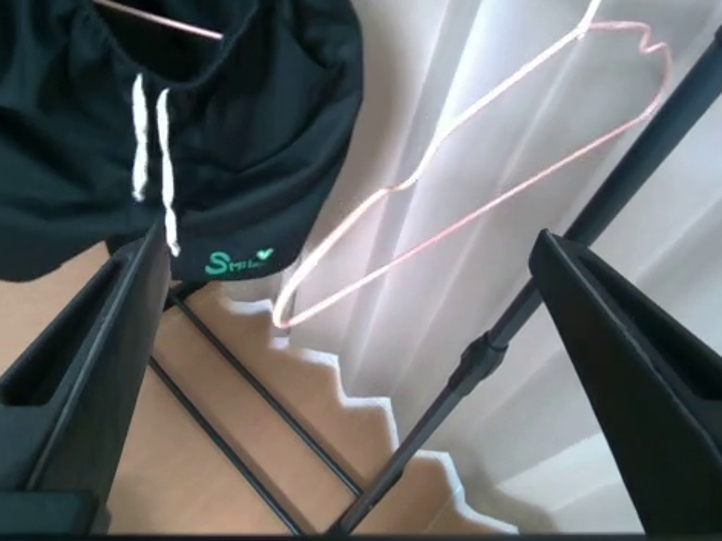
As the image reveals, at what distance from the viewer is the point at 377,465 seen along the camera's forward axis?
49.26 inches

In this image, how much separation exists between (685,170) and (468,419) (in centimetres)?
70.6

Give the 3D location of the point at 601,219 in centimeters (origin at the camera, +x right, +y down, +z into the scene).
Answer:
(16.0, -3.4, 34.7)

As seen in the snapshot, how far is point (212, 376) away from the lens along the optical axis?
1.292 m

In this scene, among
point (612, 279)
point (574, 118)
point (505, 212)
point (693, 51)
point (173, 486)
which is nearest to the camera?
point (612, 279)

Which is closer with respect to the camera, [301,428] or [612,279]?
[612,279]

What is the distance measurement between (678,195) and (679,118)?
32.5 cm

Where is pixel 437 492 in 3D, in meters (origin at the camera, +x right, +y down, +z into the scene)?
(0.188, 0.554, 1.247)

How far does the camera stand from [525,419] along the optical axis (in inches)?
38.11

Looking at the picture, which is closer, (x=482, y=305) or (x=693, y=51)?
(x=693, y=51)

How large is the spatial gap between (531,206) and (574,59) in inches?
7.66

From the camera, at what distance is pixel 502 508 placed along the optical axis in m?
1.128

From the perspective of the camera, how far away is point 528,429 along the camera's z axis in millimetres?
963

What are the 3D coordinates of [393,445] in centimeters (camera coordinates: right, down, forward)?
(8.0, 45.1, 128.5)

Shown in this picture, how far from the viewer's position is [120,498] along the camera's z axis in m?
1.057

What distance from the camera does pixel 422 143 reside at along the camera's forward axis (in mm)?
732

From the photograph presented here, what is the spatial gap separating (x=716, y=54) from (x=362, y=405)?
1182 mm

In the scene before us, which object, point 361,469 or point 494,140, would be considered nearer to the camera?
point 494,140

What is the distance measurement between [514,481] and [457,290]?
1.427 feet

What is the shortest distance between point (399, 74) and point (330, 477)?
93.4 cm

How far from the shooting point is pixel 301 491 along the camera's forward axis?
1.167m

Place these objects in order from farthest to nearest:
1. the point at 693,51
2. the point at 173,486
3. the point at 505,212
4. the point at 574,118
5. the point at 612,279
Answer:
the point at 173,486 → the point at 505,212 → the point at 574,118 → the point at 693,51 → the point at 612,279

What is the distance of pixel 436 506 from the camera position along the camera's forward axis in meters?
1.224
